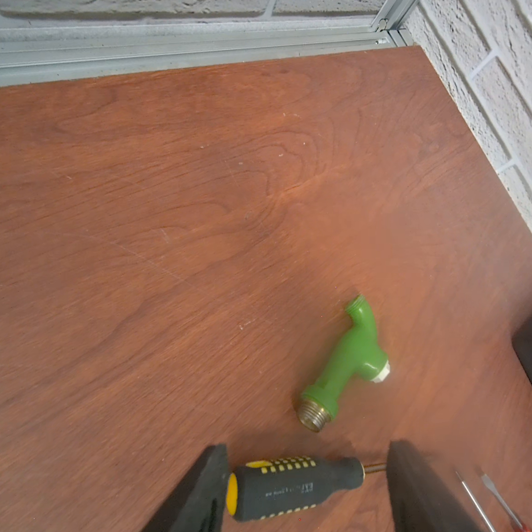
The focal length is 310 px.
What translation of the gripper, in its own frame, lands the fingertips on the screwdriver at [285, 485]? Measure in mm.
15 millimeters to the left, 96 millimeters down and 46 millimeters forward.

